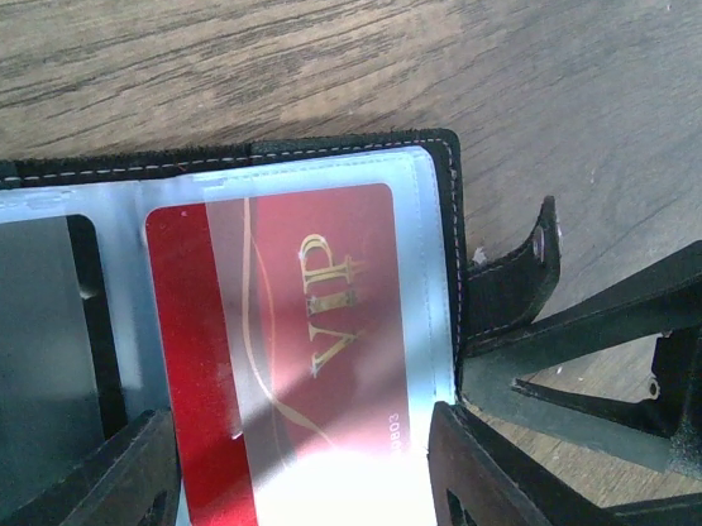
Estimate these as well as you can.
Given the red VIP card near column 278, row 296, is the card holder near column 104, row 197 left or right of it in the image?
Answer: left
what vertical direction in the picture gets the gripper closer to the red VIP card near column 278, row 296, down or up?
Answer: up
